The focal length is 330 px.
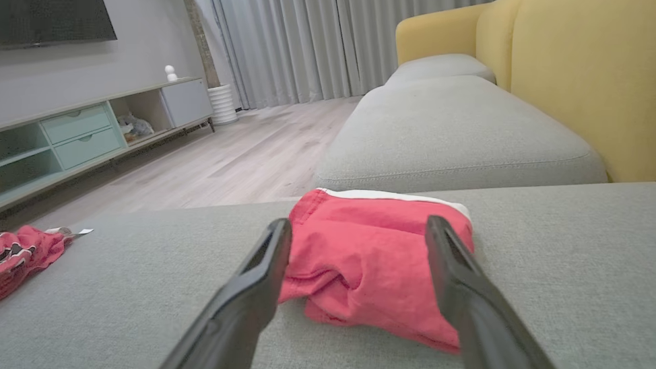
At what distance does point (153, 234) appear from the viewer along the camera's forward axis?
1.538 feet

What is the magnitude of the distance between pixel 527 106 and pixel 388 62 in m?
2.905

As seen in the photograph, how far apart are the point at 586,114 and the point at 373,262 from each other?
2.361 ft

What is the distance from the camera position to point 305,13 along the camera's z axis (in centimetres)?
357.6

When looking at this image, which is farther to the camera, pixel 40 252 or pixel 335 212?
pixel 40 252

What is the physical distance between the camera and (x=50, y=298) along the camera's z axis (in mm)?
361

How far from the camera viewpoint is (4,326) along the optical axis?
0.332 m

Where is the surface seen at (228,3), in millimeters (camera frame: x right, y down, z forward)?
(-1071, -1966, 3763)

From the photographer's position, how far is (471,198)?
1.332 feet

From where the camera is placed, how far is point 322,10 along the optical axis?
3.517m

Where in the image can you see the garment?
[358,221]

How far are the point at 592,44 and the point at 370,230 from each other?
0.716 metres

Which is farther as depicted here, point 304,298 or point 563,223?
point 563,223

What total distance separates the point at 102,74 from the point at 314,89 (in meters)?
1.992

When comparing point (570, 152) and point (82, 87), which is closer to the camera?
point (570, 152)

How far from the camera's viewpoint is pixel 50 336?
0.301m

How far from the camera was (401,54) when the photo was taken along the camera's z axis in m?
2.793

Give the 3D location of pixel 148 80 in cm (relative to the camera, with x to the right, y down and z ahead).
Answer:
(-152.5, -88.4, 297.8)
